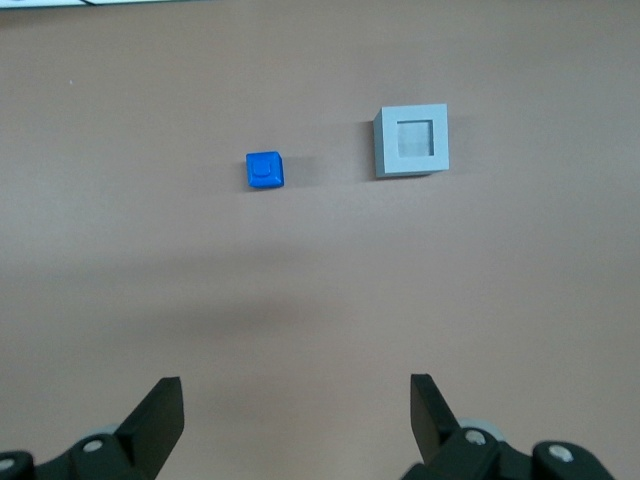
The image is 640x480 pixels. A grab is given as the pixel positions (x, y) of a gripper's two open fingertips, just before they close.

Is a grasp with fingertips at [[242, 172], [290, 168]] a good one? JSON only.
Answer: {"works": true}

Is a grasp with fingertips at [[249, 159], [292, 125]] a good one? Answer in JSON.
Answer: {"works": false, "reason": "finger_hits_object"}

